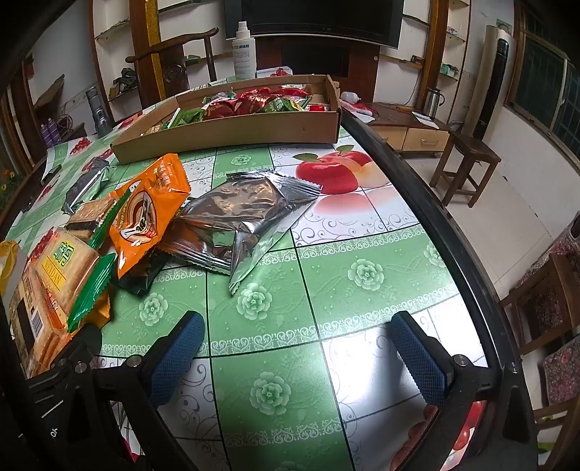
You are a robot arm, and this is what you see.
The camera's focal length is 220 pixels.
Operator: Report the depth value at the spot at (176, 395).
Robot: About 86 millimeters.
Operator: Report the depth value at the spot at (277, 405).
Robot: About 87 millimeters.
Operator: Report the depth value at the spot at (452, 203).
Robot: About 1256 millimeters.
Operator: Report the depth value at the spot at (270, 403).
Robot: About 87 millimeters.
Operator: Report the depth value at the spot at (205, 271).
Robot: About 132 millimeters.
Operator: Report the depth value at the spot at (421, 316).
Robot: About 111 millimeters.
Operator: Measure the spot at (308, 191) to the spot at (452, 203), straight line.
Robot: Approximately 1572 millimeters.
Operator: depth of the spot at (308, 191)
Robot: Around 159 millimeters.
